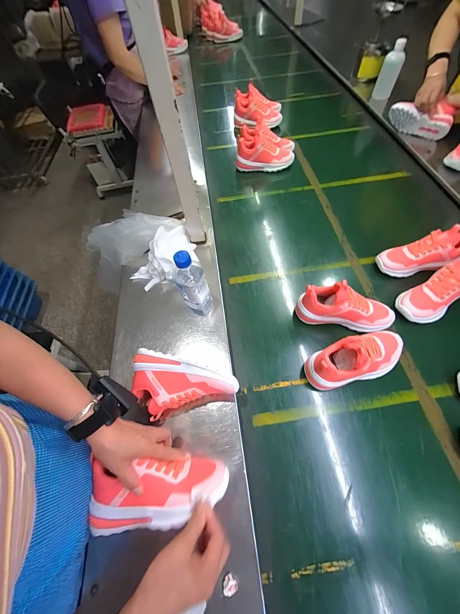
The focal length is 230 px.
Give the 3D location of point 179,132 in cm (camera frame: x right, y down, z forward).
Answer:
(-9.6, -33.0, 43.8)

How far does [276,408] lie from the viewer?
47.0 centimetres

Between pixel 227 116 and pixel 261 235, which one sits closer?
pixel 261 235

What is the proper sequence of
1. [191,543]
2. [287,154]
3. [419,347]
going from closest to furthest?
[191,543] < [419,347] < [287,154]

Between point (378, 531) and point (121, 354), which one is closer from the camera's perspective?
point (378, 531)

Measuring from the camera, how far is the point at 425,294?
0.52 m

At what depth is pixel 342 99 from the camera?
1.11 metres

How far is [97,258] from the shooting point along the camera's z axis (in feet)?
5.17

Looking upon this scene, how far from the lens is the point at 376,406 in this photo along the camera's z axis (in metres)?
0.46

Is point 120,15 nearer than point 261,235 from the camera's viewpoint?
No

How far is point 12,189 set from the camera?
2.03m

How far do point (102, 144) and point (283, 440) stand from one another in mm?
2026

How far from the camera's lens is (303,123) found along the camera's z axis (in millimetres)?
1231

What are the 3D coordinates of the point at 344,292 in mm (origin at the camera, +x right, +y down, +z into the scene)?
(237, -28, 469)

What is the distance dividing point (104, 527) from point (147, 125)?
152.0 cm

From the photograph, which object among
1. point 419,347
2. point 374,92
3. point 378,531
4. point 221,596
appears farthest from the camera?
point 374,92

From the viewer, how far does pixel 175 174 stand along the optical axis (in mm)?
504

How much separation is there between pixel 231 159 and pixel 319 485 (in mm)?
1062

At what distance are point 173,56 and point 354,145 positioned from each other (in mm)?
1276

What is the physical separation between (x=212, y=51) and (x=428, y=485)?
8.240 ft

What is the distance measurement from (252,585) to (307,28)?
2763mm

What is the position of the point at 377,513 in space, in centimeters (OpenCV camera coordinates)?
(25.4, 35.4, 38.5)

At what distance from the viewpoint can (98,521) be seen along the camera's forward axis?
0.33 m
